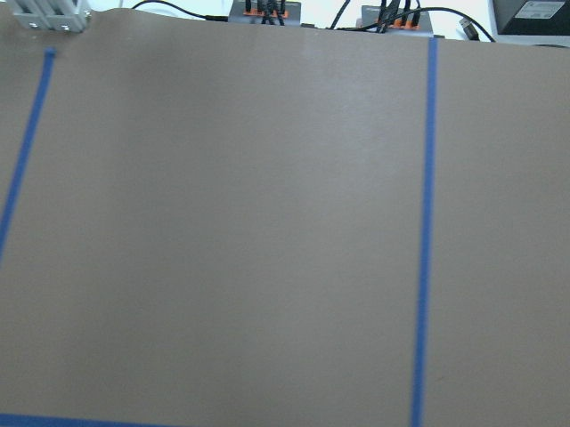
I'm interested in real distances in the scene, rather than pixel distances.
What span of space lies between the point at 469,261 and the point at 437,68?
8.08 inches

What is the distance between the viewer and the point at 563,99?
430 millimetres

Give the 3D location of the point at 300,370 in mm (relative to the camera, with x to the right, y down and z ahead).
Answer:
(13, 138, 358)

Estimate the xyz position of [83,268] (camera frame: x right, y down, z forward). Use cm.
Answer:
(-18.3, 5.1, 37.3)

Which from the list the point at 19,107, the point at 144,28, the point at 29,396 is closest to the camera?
the point at 29,396

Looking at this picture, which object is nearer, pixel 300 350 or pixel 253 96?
pixel 300 350

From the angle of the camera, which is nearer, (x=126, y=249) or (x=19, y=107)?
(x=126, y=249)

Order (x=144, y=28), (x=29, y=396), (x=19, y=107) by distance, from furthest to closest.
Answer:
1. (x=144, y=28)
2. (x=19, y=107)
3. (x=29, y=396)

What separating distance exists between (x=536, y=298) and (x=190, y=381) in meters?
0.32

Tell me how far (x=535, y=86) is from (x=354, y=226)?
25.1 cm

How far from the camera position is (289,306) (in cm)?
37.0

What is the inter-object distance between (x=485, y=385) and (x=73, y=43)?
1.709ft

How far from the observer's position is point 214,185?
396mm

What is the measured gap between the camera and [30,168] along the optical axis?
0.39 m

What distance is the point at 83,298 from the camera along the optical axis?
14.45 inches

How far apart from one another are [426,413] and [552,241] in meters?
0.20

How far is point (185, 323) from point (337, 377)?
0.14 meters

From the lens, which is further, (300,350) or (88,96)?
(88,96)

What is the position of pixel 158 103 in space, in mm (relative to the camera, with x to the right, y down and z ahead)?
(-128, -109, 414)

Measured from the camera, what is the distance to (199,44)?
43.2 centimetres

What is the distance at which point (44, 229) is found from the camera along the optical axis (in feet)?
1.25

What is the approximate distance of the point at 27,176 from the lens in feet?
1.29

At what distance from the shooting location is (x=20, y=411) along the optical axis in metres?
0.34
